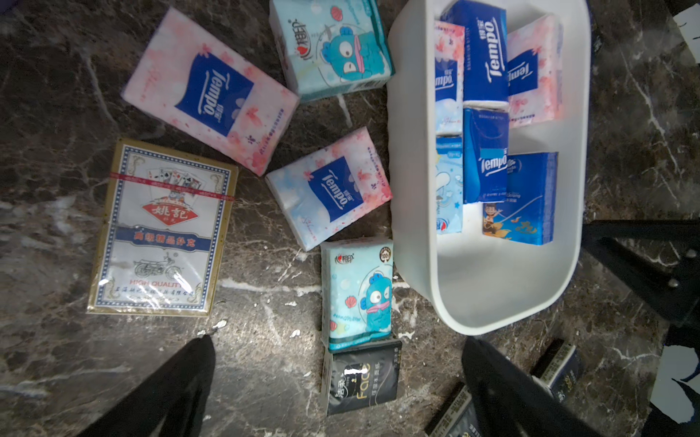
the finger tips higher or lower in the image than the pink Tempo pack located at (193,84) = lower
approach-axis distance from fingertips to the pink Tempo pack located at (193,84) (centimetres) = 8
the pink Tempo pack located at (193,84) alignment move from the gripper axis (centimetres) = left 8 and up 9
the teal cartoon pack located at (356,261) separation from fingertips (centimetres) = 8
